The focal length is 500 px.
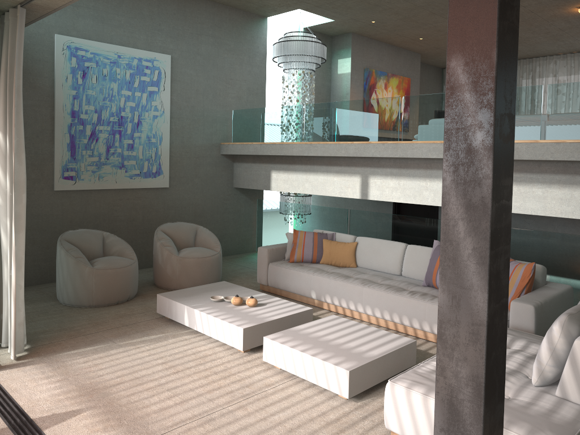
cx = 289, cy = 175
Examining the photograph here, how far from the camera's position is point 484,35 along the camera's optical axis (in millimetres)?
1146

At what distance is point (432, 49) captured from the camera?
1148cm

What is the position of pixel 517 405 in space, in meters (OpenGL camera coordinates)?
(1.26, -1.28, -2.78)

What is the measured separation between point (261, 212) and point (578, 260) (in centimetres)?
512

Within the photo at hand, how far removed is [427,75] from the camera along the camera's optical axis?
43.4 feet

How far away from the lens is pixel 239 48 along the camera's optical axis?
8745mm

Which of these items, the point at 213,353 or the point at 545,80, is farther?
the point at 545,80

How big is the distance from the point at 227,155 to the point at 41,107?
10.2 feet

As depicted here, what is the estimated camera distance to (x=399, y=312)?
196 inches

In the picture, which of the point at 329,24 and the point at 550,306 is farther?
the point at 329,24

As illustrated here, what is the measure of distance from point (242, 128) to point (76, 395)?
215 inches

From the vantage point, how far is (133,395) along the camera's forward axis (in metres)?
3.61

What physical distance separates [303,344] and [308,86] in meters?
6.03

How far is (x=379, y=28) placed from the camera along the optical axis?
31.9 feet

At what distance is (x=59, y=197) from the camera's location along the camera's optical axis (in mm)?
6687

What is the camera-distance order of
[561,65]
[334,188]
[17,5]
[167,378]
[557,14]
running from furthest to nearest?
[561,65]
[557,14]
[334,188]
[17,5]
[167,378]

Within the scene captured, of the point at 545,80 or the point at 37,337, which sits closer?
the point at 37,337

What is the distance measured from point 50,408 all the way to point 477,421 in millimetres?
3197

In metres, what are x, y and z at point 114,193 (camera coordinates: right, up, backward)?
(-2.54, -0.27, -7.23)

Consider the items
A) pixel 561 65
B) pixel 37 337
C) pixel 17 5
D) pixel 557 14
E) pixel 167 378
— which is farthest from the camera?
pixel 561 65

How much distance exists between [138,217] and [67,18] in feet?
9.59

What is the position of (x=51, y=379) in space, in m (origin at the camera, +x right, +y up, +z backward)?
(-1.82, -1.56, -3.82)

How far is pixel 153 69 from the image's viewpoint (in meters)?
7.55
